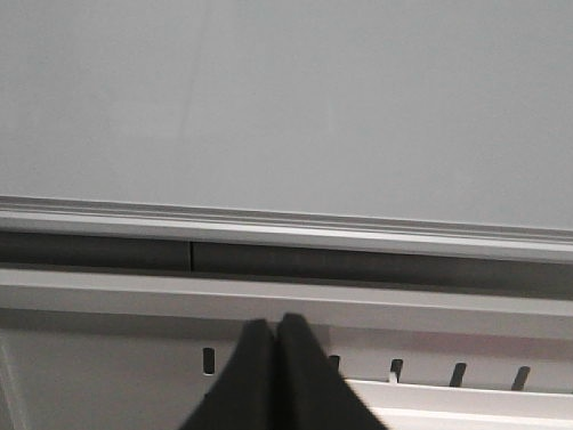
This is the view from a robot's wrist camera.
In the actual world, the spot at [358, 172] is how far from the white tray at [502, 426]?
0.211 meters
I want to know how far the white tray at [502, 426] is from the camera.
0.376 meters
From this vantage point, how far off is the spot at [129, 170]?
0.286 meters
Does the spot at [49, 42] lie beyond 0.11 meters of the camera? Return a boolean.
true
